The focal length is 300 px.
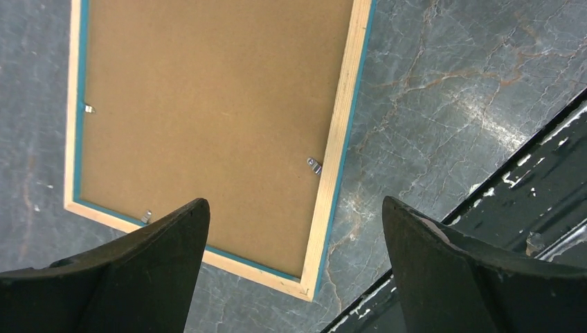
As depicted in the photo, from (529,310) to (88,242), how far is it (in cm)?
47.5

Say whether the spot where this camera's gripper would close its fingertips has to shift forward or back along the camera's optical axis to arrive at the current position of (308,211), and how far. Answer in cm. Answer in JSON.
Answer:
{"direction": "forward", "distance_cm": 13.2}

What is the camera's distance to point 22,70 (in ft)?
1.33

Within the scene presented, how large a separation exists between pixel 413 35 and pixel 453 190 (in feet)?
0.43

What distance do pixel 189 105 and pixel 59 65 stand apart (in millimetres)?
210

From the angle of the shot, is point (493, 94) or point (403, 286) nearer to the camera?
point (403, 286)

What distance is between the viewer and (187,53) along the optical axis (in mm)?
313

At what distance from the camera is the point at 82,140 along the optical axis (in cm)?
37.8

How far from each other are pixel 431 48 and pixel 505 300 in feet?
0.74

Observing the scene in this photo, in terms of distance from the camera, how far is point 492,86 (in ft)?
0.74

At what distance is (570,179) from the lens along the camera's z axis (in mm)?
216

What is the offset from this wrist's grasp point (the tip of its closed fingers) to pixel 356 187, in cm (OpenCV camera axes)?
(5.4, -0.1, 12.1)

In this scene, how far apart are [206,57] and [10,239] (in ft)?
1.43

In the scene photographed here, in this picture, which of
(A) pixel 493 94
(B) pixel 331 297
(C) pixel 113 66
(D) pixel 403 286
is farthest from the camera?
(C) pixel 113 66

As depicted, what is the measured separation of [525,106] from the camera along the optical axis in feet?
0.73

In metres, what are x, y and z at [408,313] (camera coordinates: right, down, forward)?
(0.042, 0.056, 0.114)

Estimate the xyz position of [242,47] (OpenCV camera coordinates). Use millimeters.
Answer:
(-54, -117, 291)

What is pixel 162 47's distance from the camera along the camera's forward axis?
322 mm

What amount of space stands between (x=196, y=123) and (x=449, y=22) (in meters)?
0.25

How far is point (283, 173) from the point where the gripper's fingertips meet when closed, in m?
0.14

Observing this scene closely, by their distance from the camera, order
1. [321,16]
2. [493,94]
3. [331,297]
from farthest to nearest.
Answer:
[331,297], [321,16], [493,94]

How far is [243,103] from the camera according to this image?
29.8 cm

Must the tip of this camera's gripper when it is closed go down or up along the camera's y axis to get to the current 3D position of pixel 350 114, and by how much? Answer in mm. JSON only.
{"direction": "up", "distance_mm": 64}

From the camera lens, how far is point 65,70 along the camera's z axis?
1.236ft

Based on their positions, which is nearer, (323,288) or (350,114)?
(350,114)

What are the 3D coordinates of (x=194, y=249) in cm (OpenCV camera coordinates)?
(-4.4, 3.4, 12.6)

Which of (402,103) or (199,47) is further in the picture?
(199,47)
